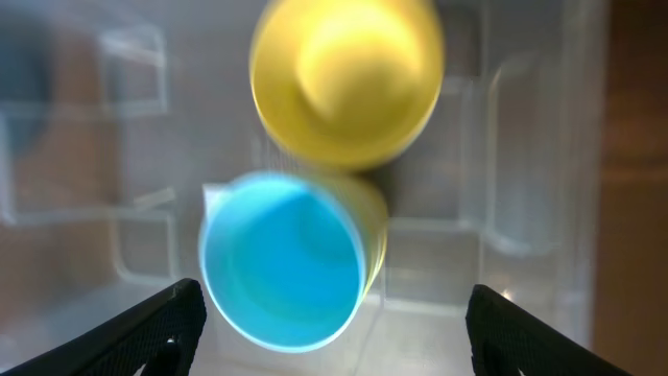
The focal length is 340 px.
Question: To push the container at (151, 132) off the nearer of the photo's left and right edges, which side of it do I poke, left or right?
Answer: Right

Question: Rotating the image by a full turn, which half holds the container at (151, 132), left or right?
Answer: Left

